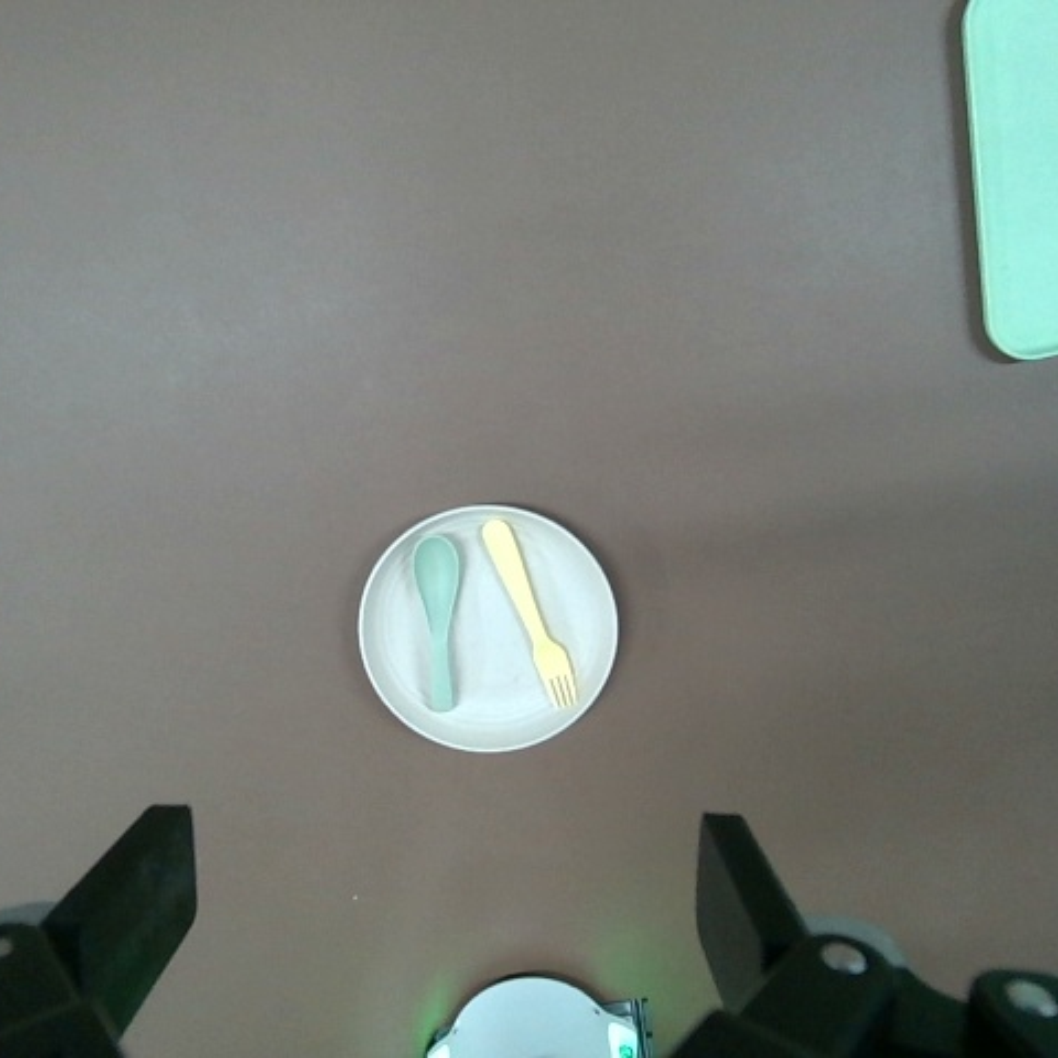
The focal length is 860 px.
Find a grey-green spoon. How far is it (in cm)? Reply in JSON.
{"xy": [435, 560], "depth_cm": 65.7}
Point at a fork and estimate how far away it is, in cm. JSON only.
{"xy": [552, 660], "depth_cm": 67.5}
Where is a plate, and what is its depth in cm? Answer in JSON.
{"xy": [503, 715], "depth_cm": 68.8}
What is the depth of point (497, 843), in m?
0.716
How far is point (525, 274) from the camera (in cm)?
62.1
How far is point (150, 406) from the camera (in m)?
0.639
